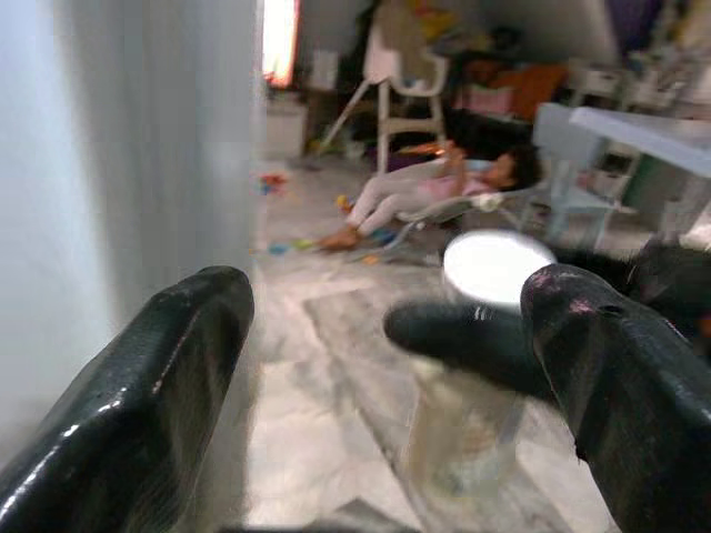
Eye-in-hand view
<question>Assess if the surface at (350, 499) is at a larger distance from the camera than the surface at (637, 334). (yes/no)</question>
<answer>yes</answer>
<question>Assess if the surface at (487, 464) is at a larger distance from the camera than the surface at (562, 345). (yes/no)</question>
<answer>yes</answer>
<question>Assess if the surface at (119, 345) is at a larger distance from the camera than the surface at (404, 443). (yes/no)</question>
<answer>no</answer>
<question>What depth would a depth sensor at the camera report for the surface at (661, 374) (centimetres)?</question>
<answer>6.2</answer>
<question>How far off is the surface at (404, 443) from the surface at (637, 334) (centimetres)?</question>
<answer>106.0</answer>
